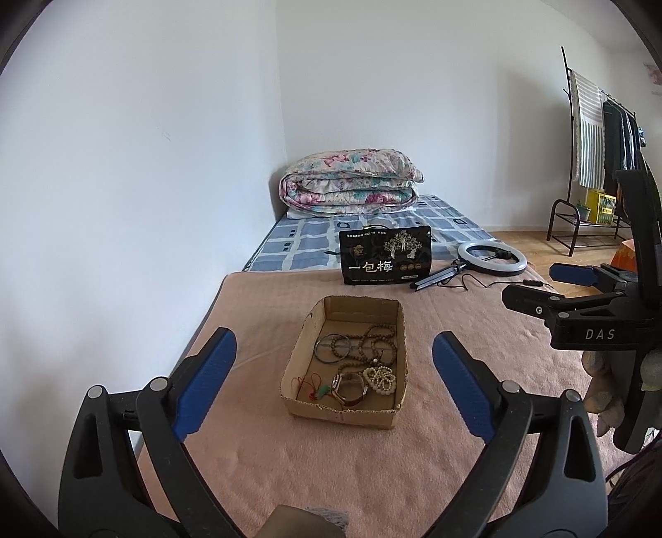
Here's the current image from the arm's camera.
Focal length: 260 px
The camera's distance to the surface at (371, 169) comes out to 117.6 centimeters.
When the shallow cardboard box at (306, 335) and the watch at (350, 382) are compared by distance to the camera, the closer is the watch.
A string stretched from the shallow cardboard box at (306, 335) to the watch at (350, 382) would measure 11.6 centimeters.
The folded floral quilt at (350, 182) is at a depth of 123.7 centimeters.
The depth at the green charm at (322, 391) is 36.9 centimeters.
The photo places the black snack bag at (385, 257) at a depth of 63.4 centimeters.
